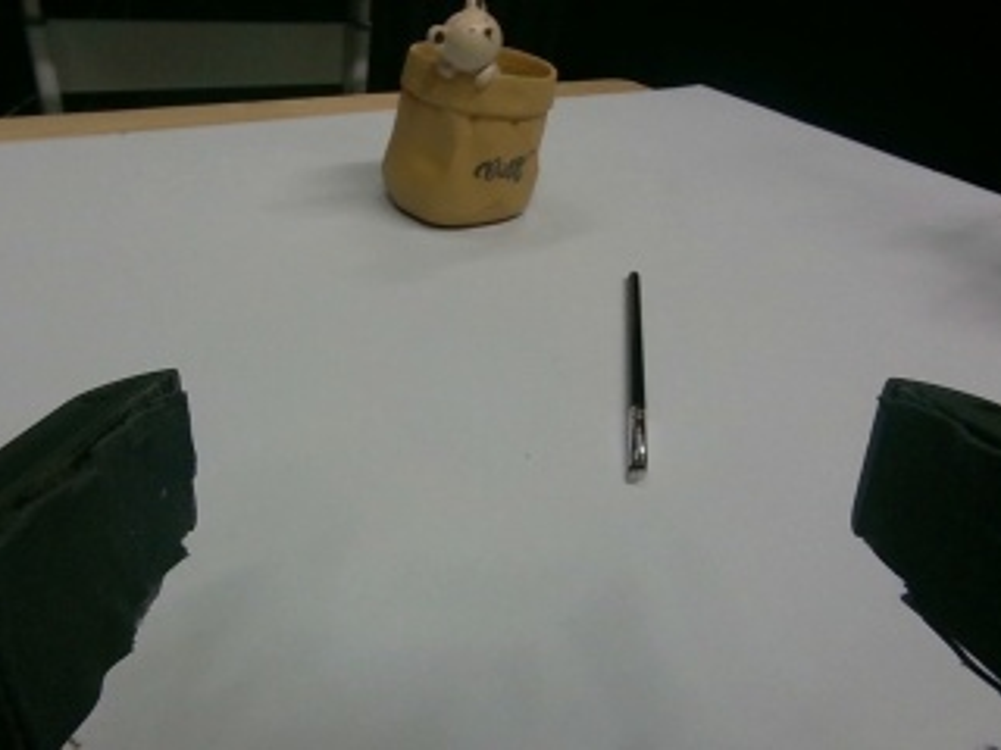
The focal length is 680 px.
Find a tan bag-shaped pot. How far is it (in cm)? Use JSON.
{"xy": [467, 135], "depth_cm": 32.8}
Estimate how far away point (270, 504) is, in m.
0.193
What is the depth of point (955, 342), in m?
0.345
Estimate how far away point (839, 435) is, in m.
0.264
